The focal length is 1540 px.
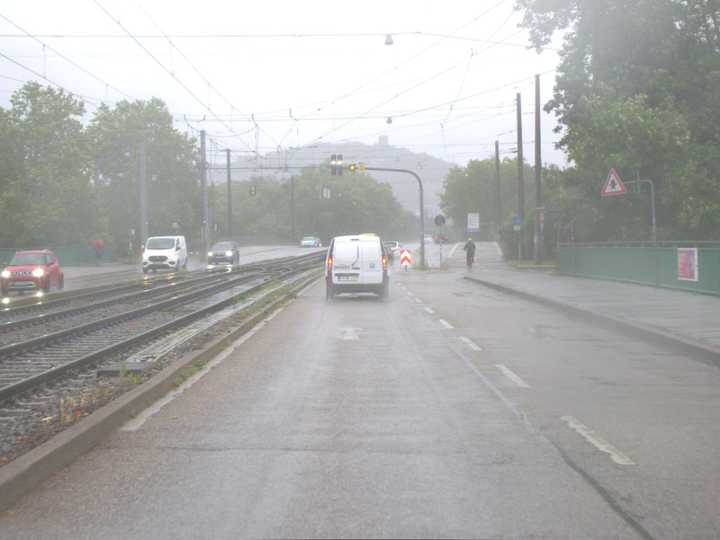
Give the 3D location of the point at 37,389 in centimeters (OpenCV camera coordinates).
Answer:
(-336, 124, 1609)

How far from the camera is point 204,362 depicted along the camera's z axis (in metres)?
18.8

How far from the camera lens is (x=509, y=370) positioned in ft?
61.5

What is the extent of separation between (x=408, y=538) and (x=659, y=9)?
5883cm

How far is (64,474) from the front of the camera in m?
9.90

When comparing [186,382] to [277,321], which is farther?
[277,321]

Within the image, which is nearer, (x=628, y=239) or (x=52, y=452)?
(x=52, y=452)

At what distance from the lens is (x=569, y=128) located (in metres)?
65.0

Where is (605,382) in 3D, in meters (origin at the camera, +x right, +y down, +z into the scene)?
(2.78, 1.26, 17.42)

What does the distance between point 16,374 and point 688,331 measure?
34.6 ft

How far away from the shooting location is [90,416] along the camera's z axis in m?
12.8

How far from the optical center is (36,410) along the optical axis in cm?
1436

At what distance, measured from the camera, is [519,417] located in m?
13.7

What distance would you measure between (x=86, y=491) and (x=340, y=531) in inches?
81.3

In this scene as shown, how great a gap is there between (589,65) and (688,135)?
17.8 metres

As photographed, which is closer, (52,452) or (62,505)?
(62,505)

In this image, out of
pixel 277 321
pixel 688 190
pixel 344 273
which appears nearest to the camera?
pixel 277 321

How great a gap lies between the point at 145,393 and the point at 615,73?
53.6m

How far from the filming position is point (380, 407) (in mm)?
14464

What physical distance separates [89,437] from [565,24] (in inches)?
2191

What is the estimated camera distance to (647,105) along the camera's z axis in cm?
5507

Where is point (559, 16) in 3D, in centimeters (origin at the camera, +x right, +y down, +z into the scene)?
(934, -1183, 7223)

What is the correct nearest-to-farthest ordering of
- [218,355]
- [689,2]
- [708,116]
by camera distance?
[218,355] → [708,116] → [689,2]
